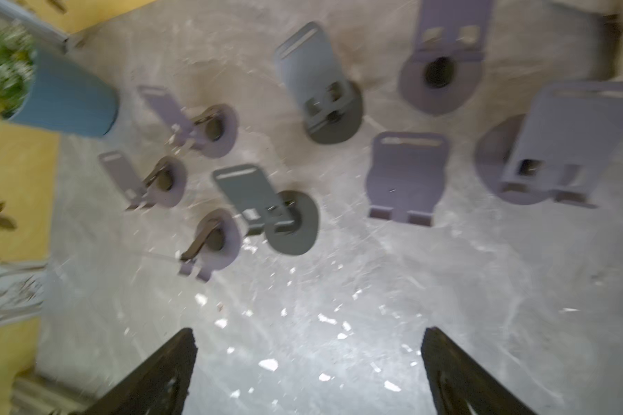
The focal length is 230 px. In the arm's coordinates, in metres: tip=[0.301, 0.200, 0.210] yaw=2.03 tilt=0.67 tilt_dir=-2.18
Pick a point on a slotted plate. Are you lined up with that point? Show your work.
Slotted plate: at (576, 126)
Spot straight below the gripper: (365, 273)
Error right in the image ≈ 0.164 m
Error up in the image ≈ 0.120 m
Image right, in the arm's axes = (cos(yaw), sin(yaw)) = (cos(2.03), sin(2.03)) = (-0.443, 0.896)
Image up, in the arm's axes = (-sin(yaw), cos(yaw)) = (-0.896, -0.443)
Move = error right × image right + error up × image up = 0.164 × (-0.443, 0.896) + 0.120 × (-0.896, -0.443) = (-0.180, 0.094) m
Target = tip + move = (0.301, 0.200) + (-0.180, 0.094) = (0.121, 0.294) m
Distance to move = √((-0.180)² + 0.094²) = 0.203 m
Lined up (within 0.02 m)? 0.203 ≥ 0.02, so no
